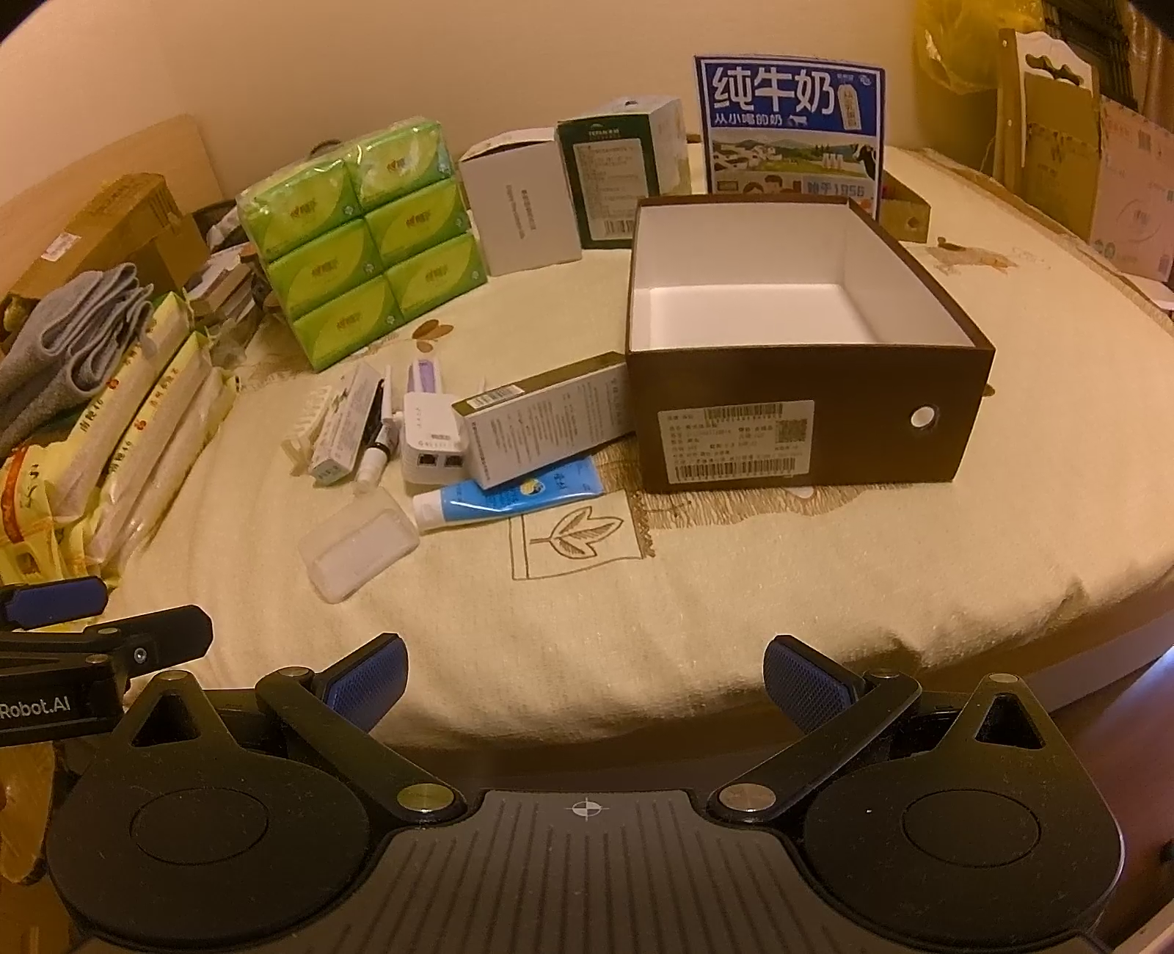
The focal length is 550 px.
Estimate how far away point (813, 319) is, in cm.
52.6
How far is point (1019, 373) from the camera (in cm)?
42.8
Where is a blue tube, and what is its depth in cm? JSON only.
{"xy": [569, 481], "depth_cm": 41.3}
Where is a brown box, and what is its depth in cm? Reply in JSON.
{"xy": [756, 296], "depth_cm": 57.2}
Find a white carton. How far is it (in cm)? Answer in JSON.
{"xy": [515, 177], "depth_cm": 61.8}
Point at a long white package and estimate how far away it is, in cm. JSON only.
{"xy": [218, 392], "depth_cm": 61.1}
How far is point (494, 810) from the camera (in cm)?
5.6
